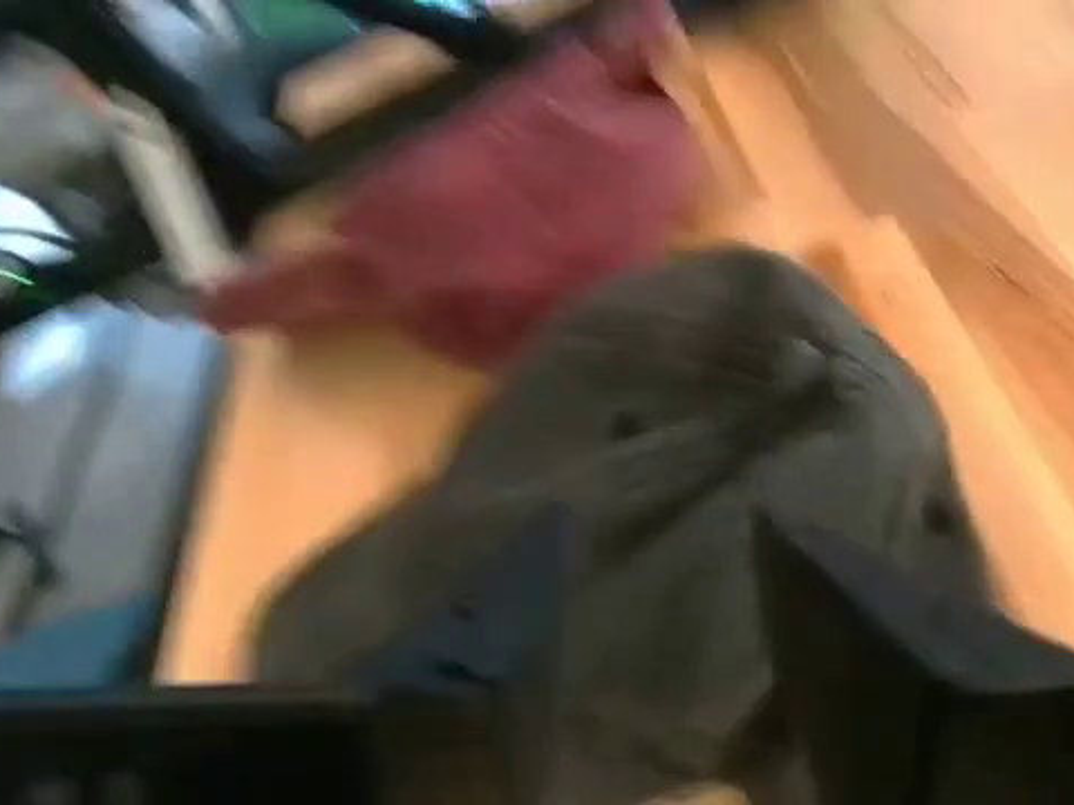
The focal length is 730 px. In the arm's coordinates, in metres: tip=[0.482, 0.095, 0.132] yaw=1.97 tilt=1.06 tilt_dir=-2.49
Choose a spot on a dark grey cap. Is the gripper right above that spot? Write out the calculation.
Dark grey cap: pixel (705, 425)
Where the gripper would land: (835, 726)
Offset right in the image ≈ -0.013 m
Offset up in the image ≈ 0.070 m
Image right, in the arm's axes = (cos(yaw), sin(yaw)) = (cos(1.97), sin(1.97)) = (-0.389, 0.921)
Image up, in the arm's axes = (-sin(yaw), cos(yaw)) = (-0.921, -0.389)
Move = offset right × image right + offset up × image up = -0.013 × (-0.389, 0.921) + 0.070 × (-0.921, -0.389) = (-0.059, -0.039) m
New position = tip + move = (0.482, 0.095) + (-0.059, -0.039) = (0.423, 0.056) m
Distance to move = √((-0.059)² + (-0.039)²) = 0.071 m
Lined up (within 0.02 m)? 0.071 ≥ 0.02, so no
